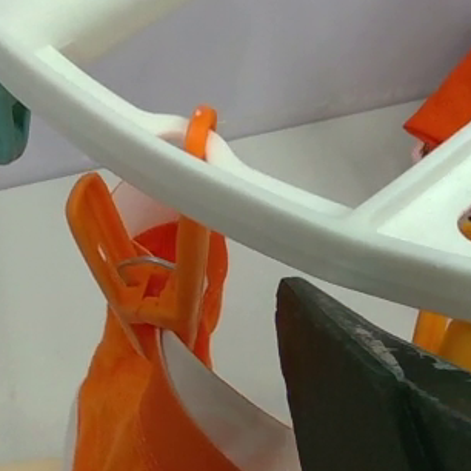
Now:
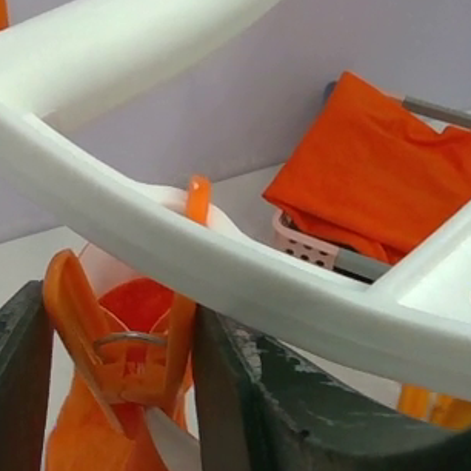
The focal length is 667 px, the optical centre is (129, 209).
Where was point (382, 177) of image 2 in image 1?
out of view
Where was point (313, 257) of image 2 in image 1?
hidden
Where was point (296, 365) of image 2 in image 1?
on the gripper
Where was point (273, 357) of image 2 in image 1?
on the gripper
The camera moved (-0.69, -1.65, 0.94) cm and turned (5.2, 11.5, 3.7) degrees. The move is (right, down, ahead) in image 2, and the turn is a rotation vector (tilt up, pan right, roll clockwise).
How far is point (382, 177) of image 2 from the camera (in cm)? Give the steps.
Same point in image 1: out of view, so can't triangulate
Depth: about 64.1 cm
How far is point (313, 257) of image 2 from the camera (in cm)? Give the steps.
Same point in image 1: hidden, so can't triangulate
Depth: about 60.3 cm
